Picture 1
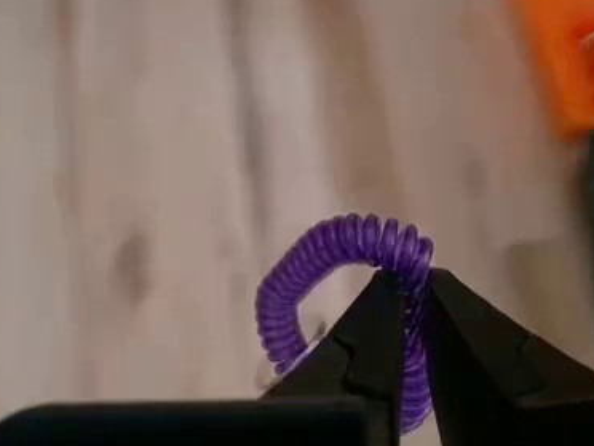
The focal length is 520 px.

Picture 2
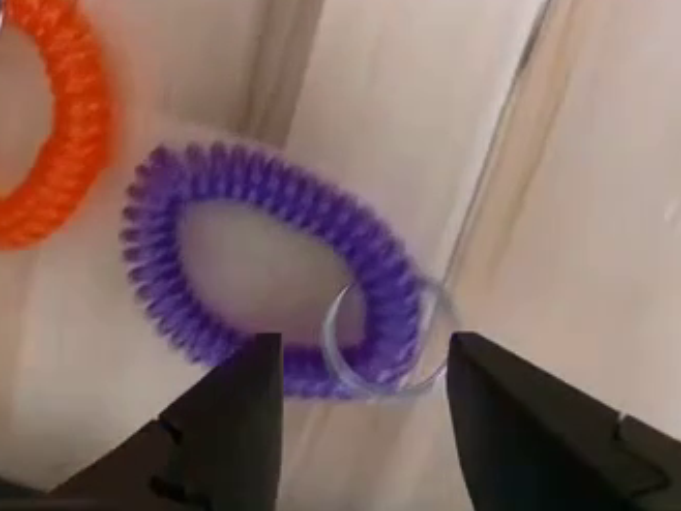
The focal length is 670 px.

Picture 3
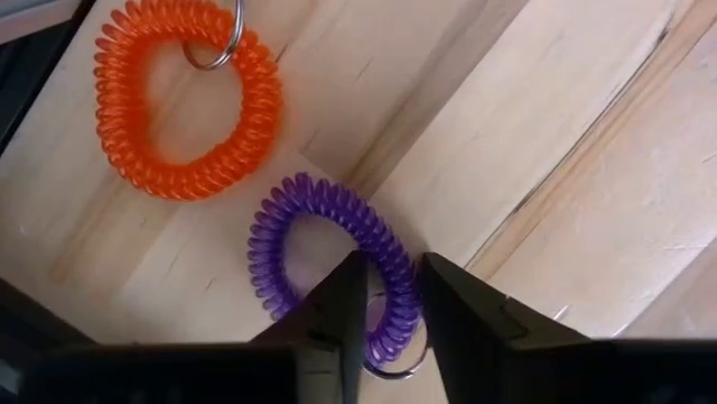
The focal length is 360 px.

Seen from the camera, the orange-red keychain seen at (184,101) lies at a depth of 3.8 inches.
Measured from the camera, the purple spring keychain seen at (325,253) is 4.0 inches away.
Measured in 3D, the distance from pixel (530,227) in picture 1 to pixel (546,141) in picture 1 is 2.0 inches.
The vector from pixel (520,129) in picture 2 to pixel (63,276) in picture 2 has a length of 3.7 inches.
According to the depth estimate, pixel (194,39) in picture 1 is 12.5 inches from the camera.
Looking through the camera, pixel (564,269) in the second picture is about 5.0 inches away.
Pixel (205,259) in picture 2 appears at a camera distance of 5.1 inches.
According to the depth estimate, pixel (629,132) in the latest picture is 3.8 inches from the camera.
